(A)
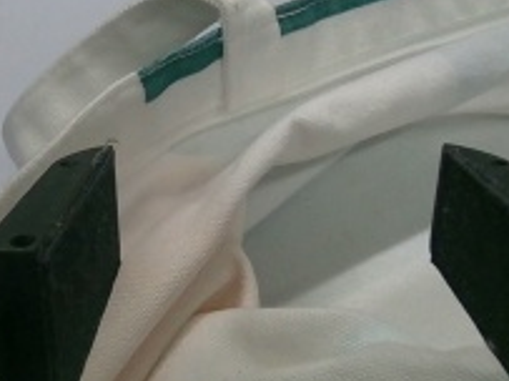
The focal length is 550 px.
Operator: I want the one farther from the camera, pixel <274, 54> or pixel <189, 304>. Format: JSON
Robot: {"answer": "pixel <274, 54>"}
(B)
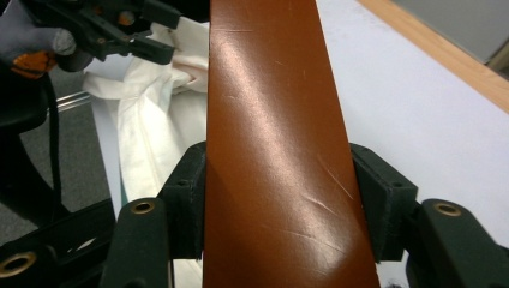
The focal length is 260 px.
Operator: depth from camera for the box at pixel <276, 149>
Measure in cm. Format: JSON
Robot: {"answer_cm": 8.9}
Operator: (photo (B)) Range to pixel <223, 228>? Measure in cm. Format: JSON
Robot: {"answer_cm": 7.8}
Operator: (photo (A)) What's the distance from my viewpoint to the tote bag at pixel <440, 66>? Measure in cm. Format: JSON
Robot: {"answer_cm": 18.0}
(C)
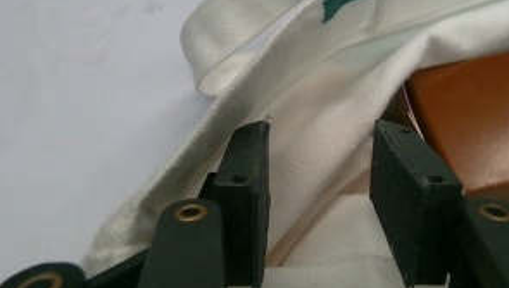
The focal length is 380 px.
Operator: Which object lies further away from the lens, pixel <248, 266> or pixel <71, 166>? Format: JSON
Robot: {"answer": "pixel <71, 166>"}
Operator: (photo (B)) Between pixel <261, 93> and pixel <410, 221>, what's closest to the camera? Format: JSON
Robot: {"answer": "pixel <410, 221>"}
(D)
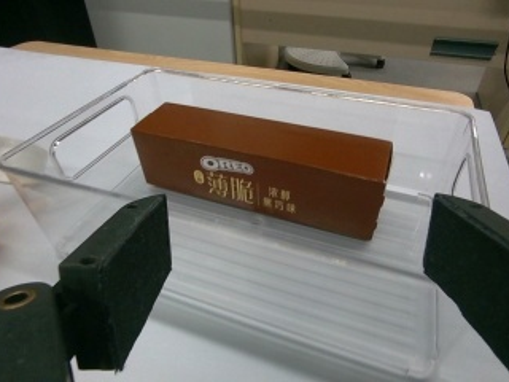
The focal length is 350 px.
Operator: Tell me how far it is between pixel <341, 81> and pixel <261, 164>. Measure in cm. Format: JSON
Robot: {"answer_cm": 32.9}
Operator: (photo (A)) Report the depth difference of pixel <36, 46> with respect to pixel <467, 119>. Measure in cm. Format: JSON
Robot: {"answer_cm": 4.9}
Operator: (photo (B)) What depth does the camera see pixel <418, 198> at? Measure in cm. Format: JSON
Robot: {"answer_cm": 27.9}
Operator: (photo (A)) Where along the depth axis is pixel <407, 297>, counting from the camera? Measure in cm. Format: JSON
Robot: {"answer_cm": 19.5}
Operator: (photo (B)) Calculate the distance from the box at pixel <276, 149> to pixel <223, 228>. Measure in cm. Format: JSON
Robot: {"answer_cm": 3.1}
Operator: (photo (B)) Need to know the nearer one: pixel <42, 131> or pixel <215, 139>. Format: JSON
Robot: {"answer": "pixel <215, 139>"}
